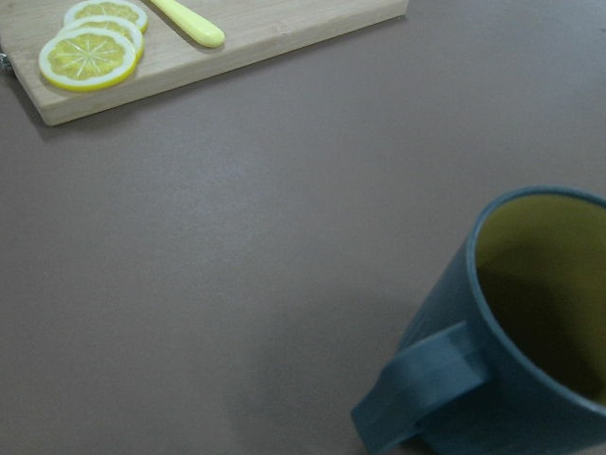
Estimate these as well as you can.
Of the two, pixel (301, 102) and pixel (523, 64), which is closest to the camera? Pixel (301, 102) is closer to the camera.
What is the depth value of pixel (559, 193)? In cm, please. Around 16.4 cm.
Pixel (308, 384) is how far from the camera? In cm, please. About 20.6 cm from the camera.
